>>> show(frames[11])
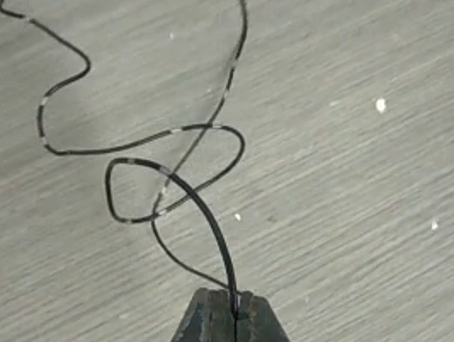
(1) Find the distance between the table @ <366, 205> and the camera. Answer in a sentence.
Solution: It's about 29.6 centimeters away.
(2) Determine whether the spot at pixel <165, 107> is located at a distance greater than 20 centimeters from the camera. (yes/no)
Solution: yes
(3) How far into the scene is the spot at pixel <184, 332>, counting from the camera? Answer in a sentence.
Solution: That's 11.2 centimeters.
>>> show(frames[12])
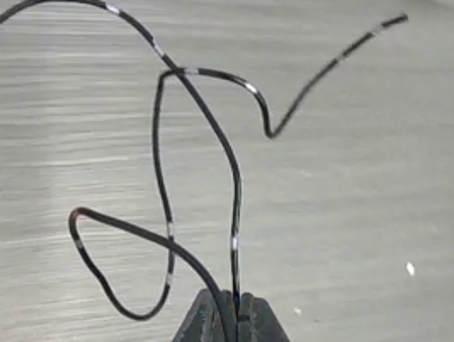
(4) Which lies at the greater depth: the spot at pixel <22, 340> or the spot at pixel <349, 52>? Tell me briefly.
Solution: Looks like the spot at pixel <349, 52>.
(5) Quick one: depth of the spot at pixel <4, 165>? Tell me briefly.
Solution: 31.7 centimeters from the camera.
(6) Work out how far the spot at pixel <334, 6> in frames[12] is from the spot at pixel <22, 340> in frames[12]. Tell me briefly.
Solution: Around 24.2 centimeters.
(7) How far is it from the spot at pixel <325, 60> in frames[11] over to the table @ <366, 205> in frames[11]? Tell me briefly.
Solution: Around 6.6 centimeters, point to point.
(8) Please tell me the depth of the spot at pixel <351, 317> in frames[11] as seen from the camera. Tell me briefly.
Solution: 29.8 centimeters.
